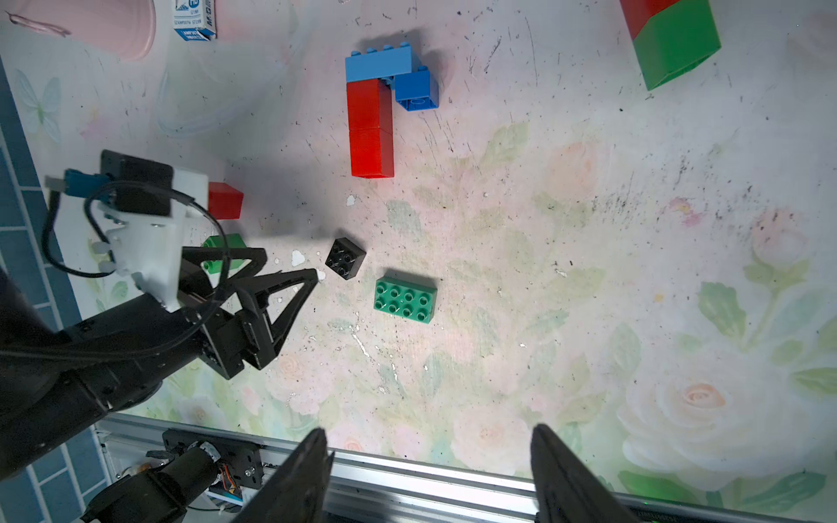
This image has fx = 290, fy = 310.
Q1. If I exchange the positions of the green eight-stud brick at <404, 300> and the red square brick at <224, 201>, which way does the red square brick at <224, 201> travel in this photo, left or right?
A1. right

Q2. If the image is cropped to the columns between its left edge and the green eight-stud brick at <404, 300>'s center, is the red square brick at <224, 201>'s center inside the crop?
A2. yes

